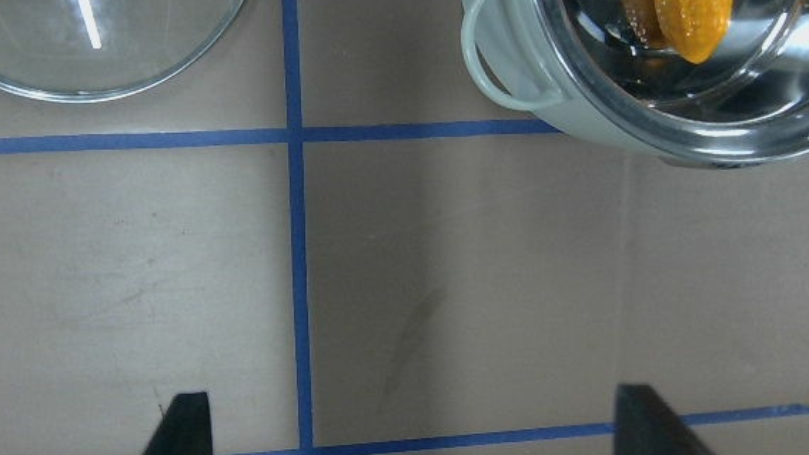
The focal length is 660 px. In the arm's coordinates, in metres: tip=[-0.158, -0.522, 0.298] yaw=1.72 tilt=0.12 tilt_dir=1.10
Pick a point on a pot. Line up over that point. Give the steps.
Pot: at (554, 52)
Spot straight below the gripper: (330, 175)
Gap right in the image ~ 0.100 m
Gap up in the image ~ 0.083 m
Image right, in the arm's axes = (cos(yaw), sin(yaw)) = (cos(1.72), sin(1.72)) = (-0.149, 0.989)
Image up, in the arm's axes = (-sin(yaw), cos(yaw)) = (-0.989, -0.149)
Move = gap right * image right + gap up * image up = 0.100 * (-0.149, 0.989) + 0.083 * (-0.989, -0.149) = (-0.097, 0.087) m
New position = tip + move = (-0.158, -0.522) + (-0.097, 0.087) = (-0.255, -0.435) m
Length of the move = sqrt((-0.097)**2 + 0.087**2) = 0.130 m
Lined up to begin with (within 0.02 m)? 0.130 >= 0.02, so no
